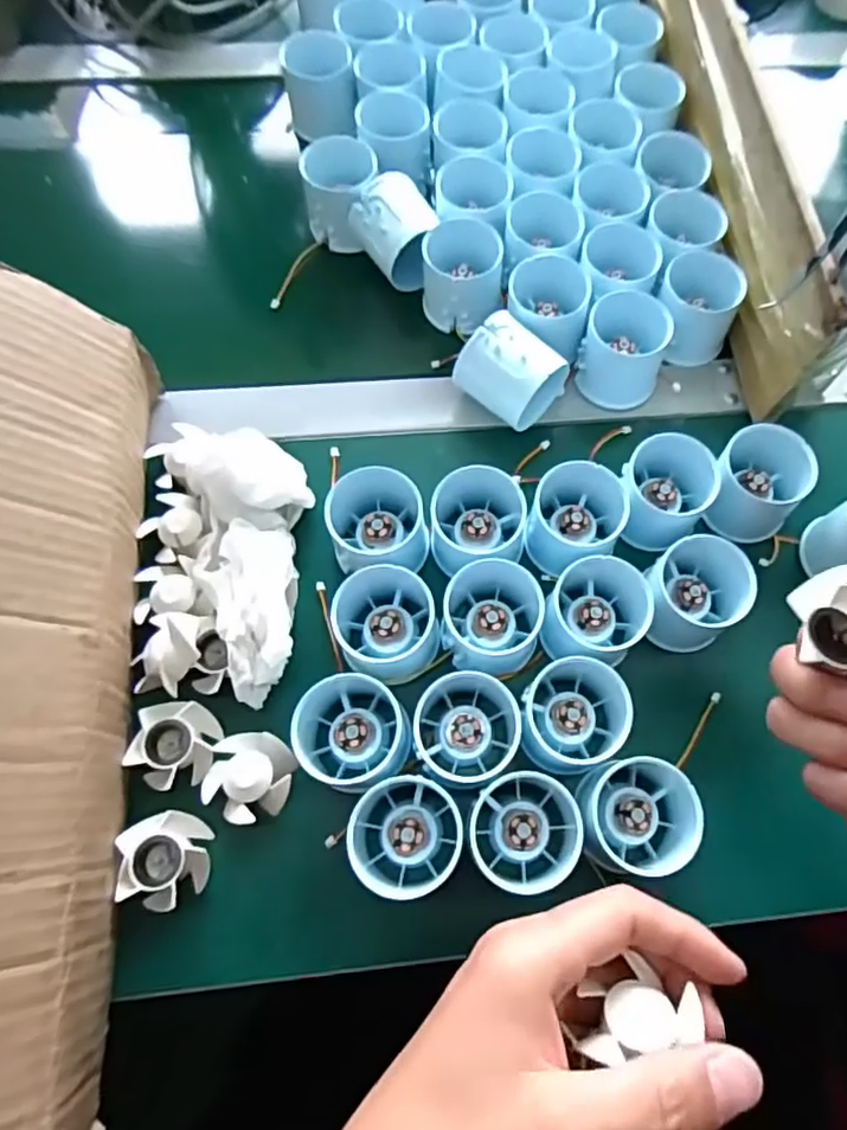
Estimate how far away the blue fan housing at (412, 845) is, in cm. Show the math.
Edges: (404, 775), (404, 902)
True span ≈ 6.1 cm
Span in pixels = 902 - 775 = 127 px
Focal length ≈ 680 px
Distance from the camera = focal length × true span / span in pixels = 680 × 6.1 / 127 = 32.7 cm
